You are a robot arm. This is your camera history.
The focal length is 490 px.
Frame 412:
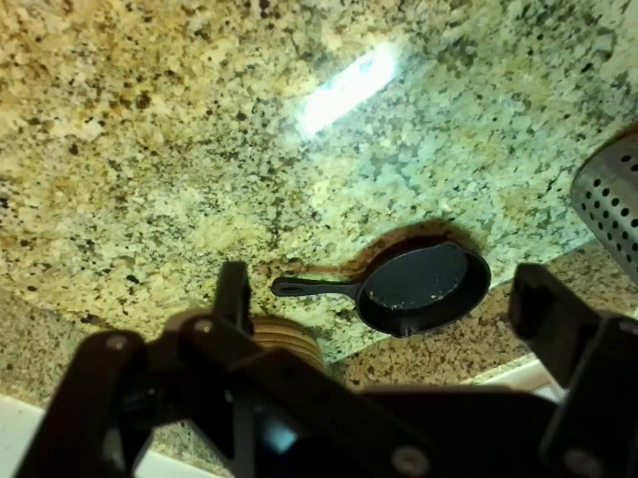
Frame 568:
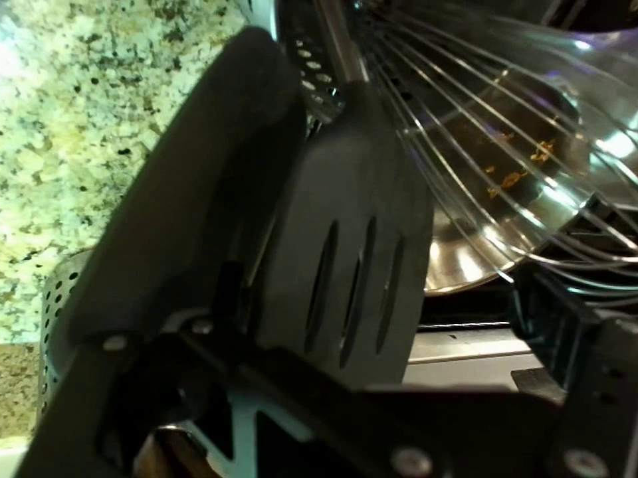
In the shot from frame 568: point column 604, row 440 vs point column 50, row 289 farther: point column 50, row 289
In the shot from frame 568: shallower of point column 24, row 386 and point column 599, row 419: point column 599, row 419
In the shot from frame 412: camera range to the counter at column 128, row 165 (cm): 43.1
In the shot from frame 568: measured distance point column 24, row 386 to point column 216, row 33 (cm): 36.2
